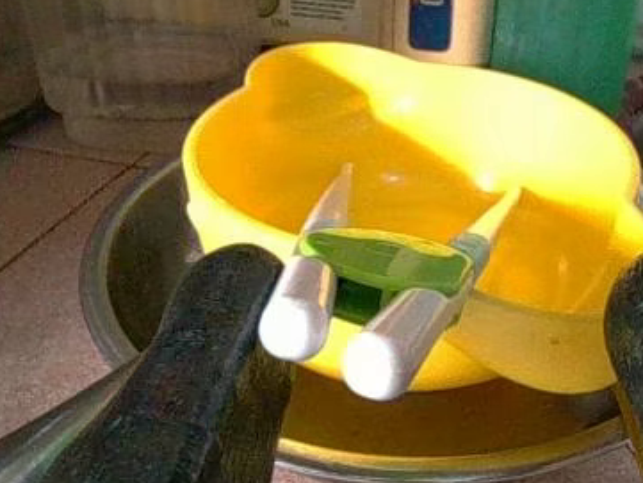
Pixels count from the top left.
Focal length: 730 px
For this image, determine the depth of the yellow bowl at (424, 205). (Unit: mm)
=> 220 millimetres
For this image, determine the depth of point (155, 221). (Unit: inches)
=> 8.1 inches
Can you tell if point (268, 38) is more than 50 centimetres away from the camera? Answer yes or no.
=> No
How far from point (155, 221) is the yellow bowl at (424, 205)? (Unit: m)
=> 0.079 metres
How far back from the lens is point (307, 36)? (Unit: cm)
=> 31.9 centimetres
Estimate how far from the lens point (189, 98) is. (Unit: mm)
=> 304 millimetres
